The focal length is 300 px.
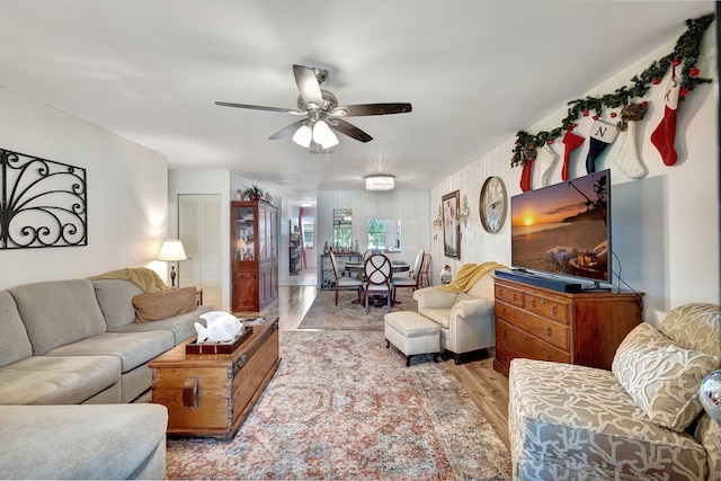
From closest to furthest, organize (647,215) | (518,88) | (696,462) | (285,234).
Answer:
(696,462) → (647,215) → (518,88) → (285,234)

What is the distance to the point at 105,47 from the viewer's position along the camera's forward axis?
177 centimetres

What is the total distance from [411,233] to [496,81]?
5364 millimetres

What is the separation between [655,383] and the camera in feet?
4.29

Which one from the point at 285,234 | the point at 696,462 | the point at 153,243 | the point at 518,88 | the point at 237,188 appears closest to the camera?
the point at 696,462

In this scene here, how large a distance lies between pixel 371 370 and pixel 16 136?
3.59 m

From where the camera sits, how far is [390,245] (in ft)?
24.4

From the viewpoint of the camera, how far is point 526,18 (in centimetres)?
154

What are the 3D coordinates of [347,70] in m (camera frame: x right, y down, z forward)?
(-0.09, -1.15, 2.02)

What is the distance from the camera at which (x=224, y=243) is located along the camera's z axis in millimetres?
5062

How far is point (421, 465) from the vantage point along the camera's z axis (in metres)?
1.67

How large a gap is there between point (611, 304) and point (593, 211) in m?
0.62

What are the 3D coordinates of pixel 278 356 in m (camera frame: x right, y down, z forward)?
(-0.84, 1.19, 3.05)

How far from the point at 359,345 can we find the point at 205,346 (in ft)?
6.33

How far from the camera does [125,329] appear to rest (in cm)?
279

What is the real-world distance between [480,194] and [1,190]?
4.91 metres

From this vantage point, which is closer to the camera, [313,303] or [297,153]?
[297,153]

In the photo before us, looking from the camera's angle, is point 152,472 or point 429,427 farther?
point 429,427

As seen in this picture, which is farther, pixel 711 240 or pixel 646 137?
pixel 646 137

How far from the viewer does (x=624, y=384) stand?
1.50 m

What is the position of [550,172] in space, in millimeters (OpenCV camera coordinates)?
(1789, -637, 2809)

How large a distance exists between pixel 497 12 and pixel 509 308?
2234mm

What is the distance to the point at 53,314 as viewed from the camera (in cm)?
233
